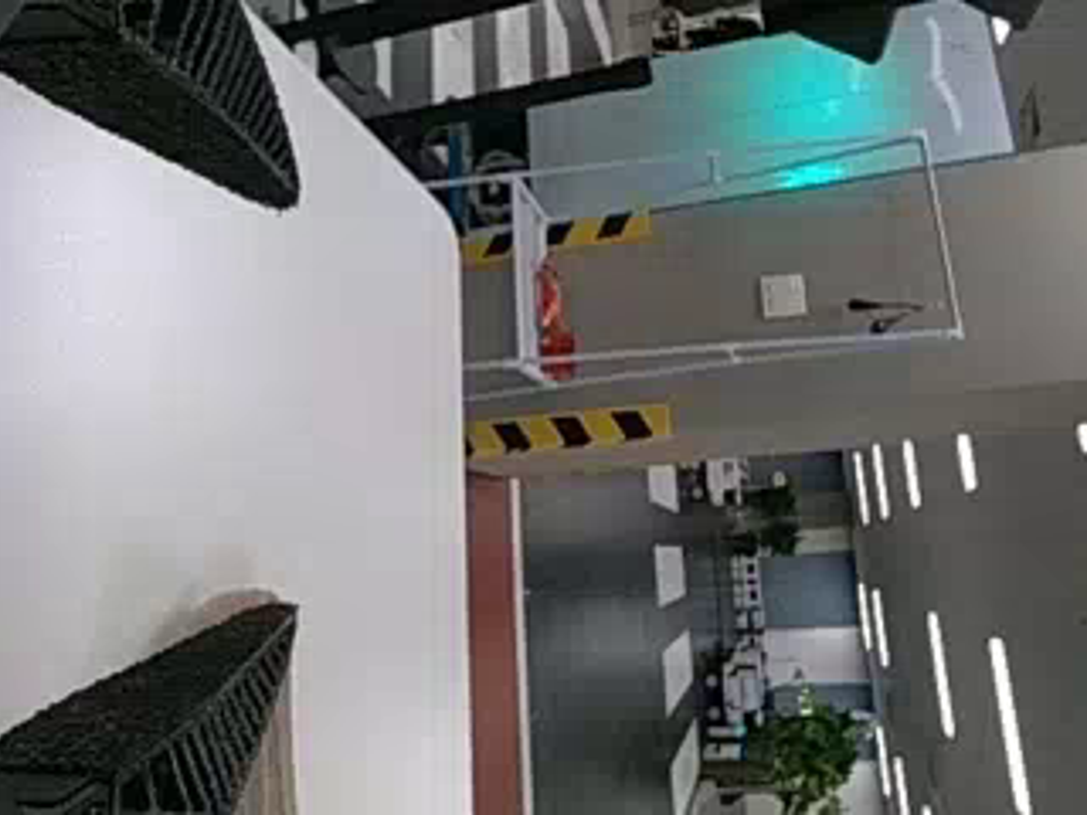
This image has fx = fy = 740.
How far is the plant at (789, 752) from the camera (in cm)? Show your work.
Real size: about 113.1 cm
Edges: (754, 741), (851, 773)
Size in the image = sqrt((851 - 754)^2 + (773 - 741)^2) = 102 px
Depth = focal length * real size / size in the image = 740 * 113.1 / 102 = 820.5 cm
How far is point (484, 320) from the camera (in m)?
2.380
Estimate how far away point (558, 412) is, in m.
2.269
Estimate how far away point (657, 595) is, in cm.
652.2
